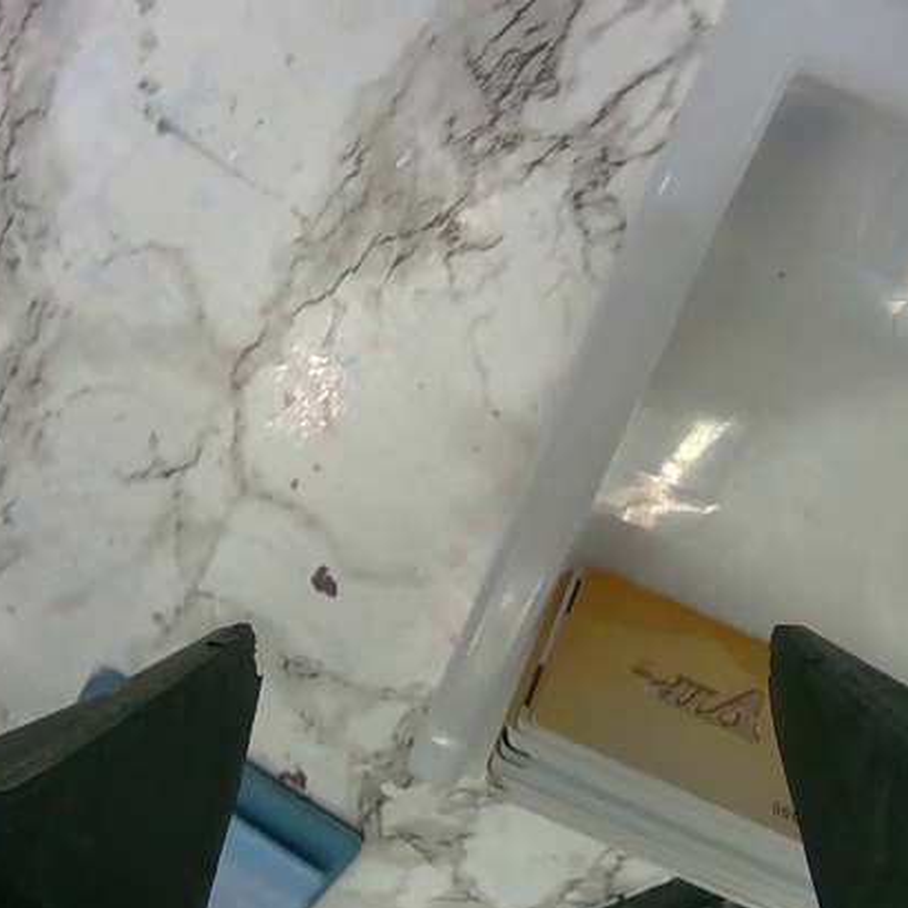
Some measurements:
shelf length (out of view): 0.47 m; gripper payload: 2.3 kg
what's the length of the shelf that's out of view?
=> 0.47 m
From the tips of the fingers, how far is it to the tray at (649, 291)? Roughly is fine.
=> 65 millimetres
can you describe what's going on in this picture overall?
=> a gripper with two dark fingers is over a white marble-patterned surface with grey veins. between the fingers is a stack of cards with a gold one on top, by the end of a shiny translucent white plastic tray or container. part of something blue pokes out at the lower left.
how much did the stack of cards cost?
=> can't tell from the photo
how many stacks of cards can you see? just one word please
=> one
